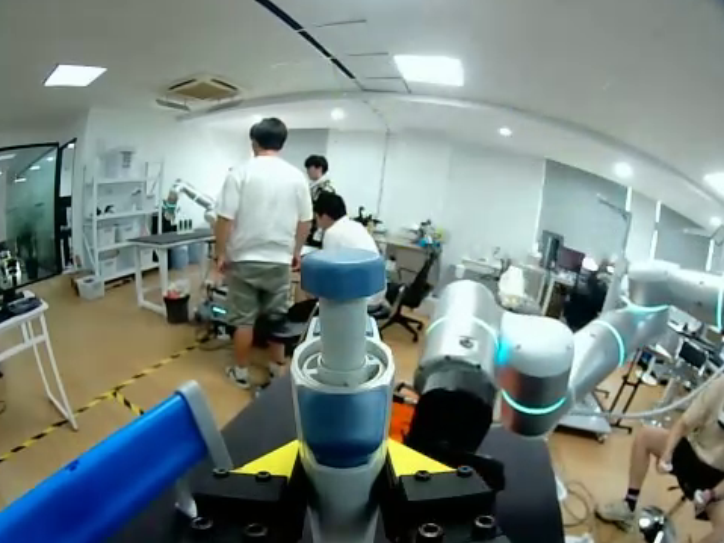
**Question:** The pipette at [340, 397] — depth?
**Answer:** ~0.2 feet

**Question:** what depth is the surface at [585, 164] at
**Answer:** ~12.8 feet

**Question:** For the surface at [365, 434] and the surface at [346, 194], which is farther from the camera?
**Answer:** The surface at [346, 194]

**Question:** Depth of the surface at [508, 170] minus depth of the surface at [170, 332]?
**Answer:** ~7.2 feet

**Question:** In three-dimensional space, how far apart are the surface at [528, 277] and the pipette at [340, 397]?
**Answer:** ~16.6 feet

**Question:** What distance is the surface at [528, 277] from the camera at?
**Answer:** ~14.6 feet

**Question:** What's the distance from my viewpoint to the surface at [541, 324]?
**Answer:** ~1.2 feet

